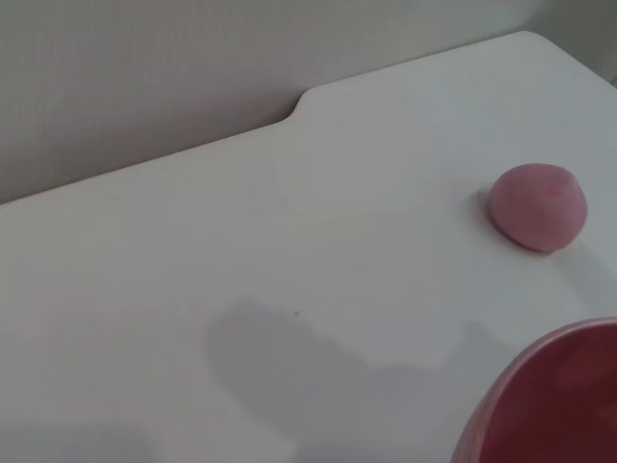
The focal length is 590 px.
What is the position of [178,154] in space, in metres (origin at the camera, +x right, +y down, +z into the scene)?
(-0.080, -0.051, 0.381)

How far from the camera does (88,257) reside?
0.307 m

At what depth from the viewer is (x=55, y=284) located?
29.1 centimetres

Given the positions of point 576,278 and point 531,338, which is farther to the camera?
point 576,278

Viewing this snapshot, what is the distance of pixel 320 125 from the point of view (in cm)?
44.8

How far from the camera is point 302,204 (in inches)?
15.09

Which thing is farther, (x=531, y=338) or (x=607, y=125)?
(x=607, y=125)

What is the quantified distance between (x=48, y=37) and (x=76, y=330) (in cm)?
14.3

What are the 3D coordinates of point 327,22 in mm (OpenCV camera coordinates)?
(19, -155, 432)

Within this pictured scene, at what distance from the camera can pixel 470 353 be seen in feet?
1.122

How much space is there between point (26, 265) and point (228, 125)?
0.191 m

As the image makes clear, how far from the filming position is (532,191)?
0.404 m

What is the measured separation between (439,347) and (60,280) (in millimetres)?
207

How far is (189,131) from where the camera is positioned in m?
0.411

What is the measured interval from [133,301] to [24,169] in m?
0.108

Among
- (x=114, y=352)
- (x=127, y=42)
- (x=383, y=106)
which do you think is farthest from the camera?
(x=383, y=106)

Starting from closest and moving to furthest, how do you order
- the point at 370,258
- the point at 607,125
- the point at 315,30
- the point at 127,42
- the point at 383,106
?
the point at 127,42 < the point at 370,258 < the point at 315,30 < the point at 383,106 < the point at 607,125

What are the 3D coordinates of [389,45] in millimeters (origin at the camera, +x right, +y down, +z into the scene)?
(77, -165, 517)

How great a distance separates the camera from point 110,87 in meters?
0.337

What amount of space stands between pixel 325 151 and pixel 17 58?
211 mm

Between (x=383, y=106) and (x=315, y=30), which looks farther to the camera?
(x=383, y=106)

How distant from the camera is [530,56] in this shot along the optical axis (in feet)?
2.144

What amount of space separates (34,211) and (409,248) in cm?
22.5
